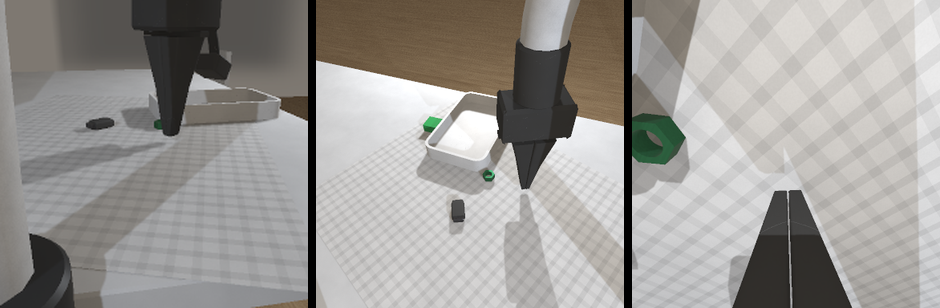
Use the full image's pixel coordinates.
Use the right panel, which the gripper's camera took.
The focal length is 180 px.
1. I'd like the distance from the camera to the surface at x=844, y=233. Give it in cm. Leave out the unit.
12.1
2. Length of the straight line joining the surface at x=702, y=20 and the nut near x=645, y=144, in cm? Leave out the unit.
5.8
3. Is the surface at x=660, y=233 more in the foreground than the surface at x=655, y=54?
no
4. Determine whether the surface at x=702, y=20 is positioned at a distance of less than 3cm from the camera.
no
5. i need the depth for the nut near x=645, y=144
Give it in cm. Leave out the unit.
8.3
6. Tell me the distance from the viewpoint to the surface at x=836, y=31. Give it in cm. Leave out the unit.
6.5
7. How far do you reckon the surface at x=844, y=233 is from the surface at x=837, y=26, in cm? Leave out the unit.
11.8
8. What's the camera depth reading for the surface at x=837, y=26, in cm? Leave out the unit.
6.5
